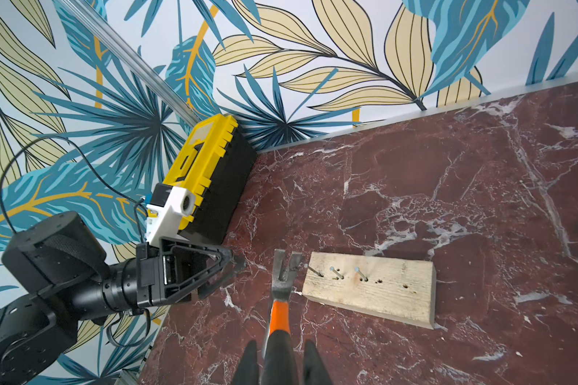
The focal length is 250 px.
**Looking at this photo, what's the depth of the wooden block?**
I'd estimate 0.353 meters.

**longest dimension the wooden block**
That's around 0.194 meters.

